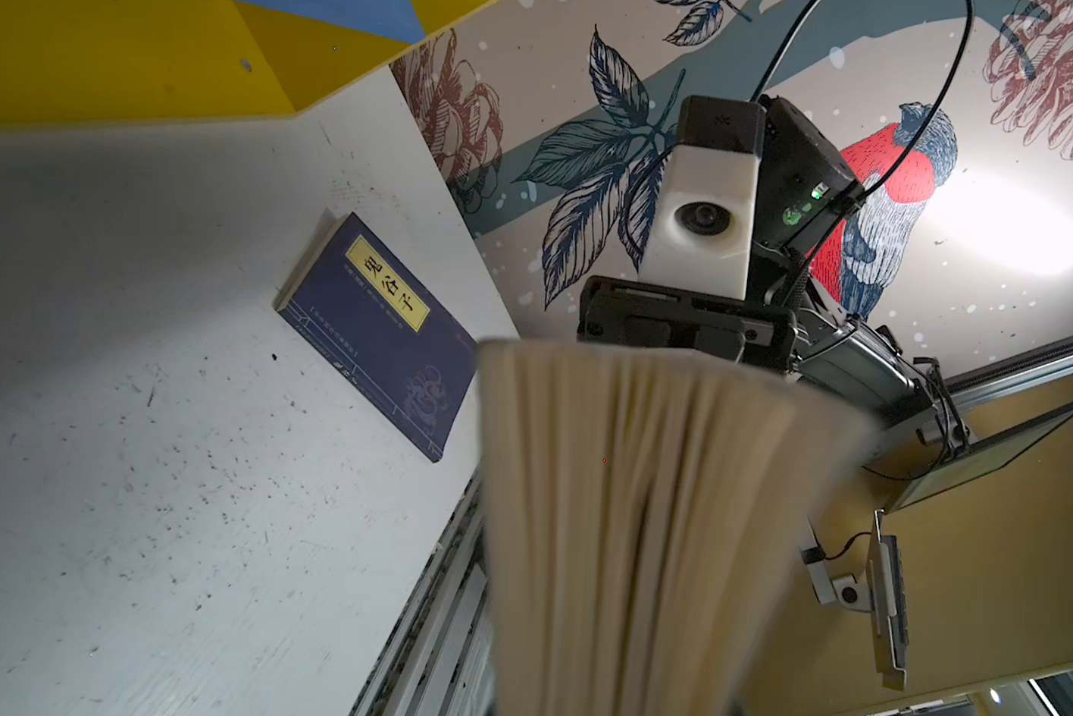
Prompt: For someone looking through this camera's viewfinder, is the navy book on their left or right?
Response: left

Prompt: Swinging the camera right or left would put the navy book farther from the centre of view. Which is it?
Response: right

